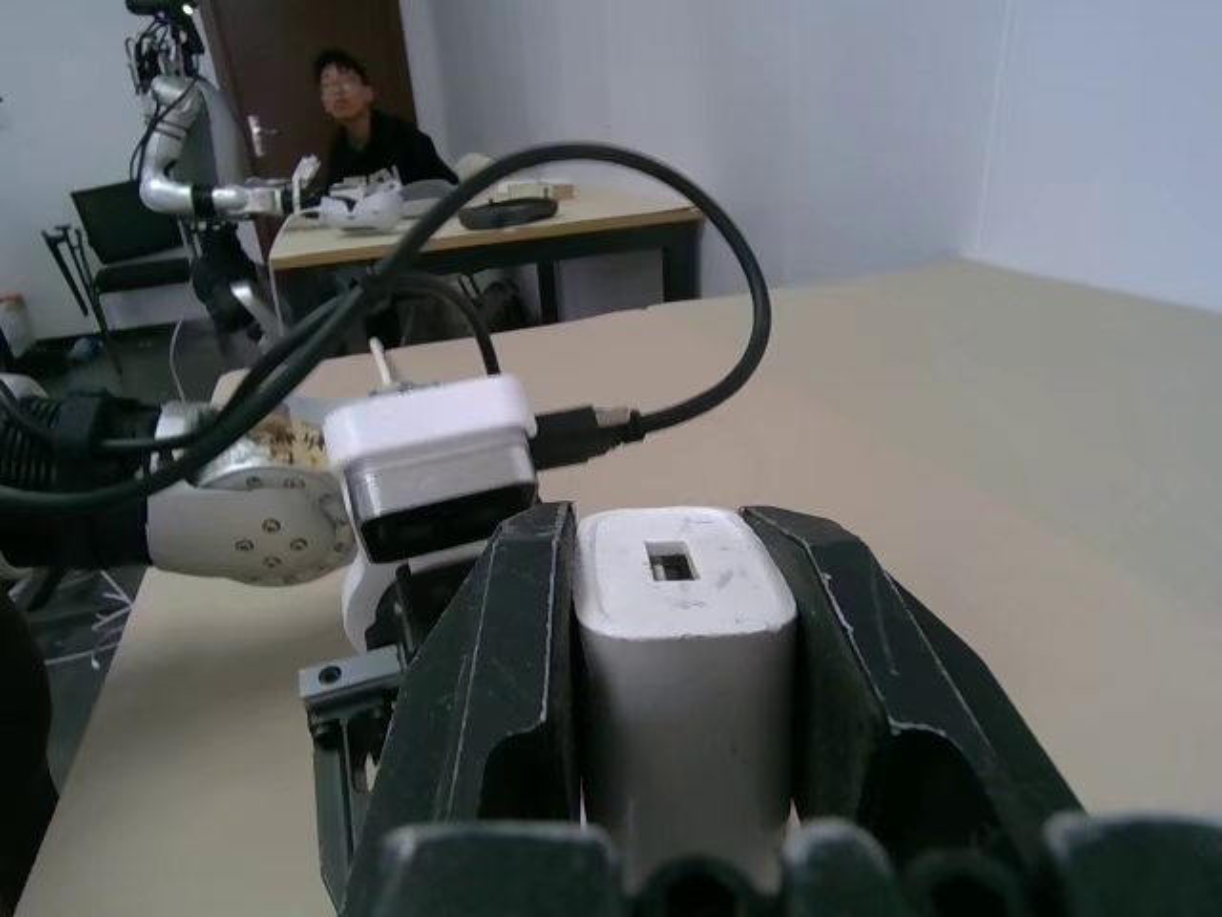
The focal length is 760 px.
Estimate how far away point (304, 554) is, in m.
0.255
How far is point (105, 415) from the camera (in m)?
0.242
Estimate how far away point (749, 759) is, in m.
0.074
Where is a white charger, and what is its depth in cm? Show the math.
Location: (684, 602)
Opposite edges: (586, 700), (790, 698)
Apparent size = √((790 − 586)² + (700 − 698)²) = 204 px
Actual size ≈ 2.0 cm
Depth = focal length × actual size ÷ apparent size = 760 × 2.0 ÷ 204 = 7.5 cm
